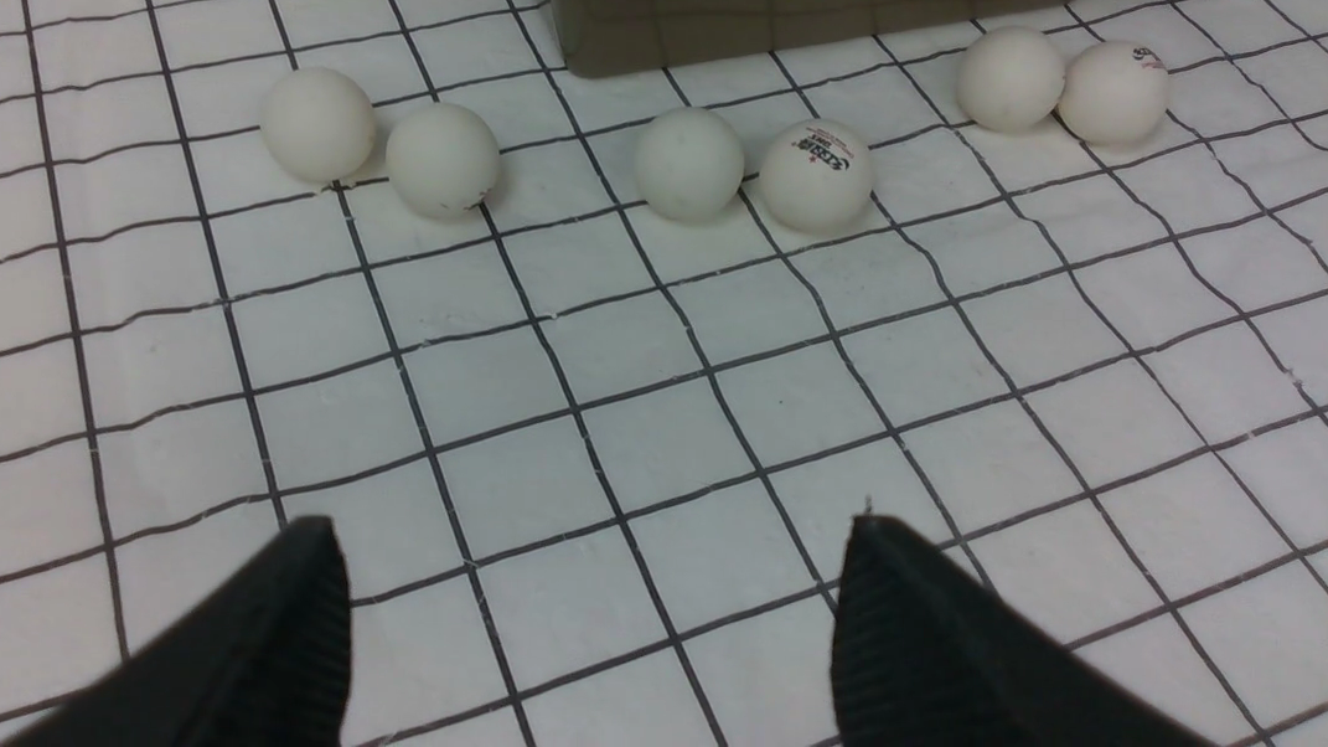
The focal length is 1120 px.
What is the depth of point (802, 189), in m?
0.402
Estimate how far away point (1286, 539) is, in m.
0.359
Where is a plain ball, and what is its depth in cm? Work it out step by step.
Position in the image: (315, 116)
Edge pixels: (288, 74), (349, 175)
Apparent size = √((349 − 288)² + (175 − 74)²) = 118 px
True size ≈ 4.1 cm
Distance from the camera = focal length × true size / apparent size = 1120 × 4.1 / 118 = 38.9 cm
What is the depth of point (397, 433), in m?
0.356
